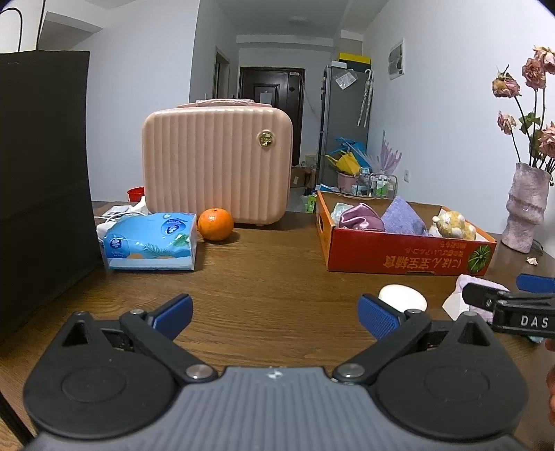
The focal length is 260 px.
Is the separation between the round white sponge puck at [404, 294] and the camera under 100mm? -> Nope
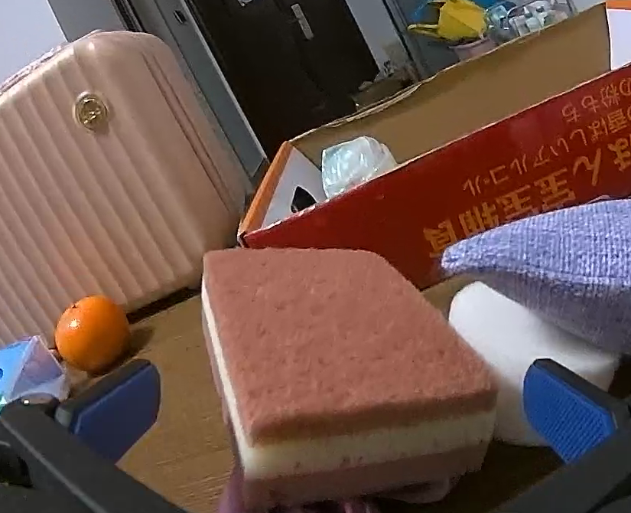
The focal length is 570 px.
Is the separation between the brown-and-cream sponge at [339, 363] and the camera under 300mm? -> Yep
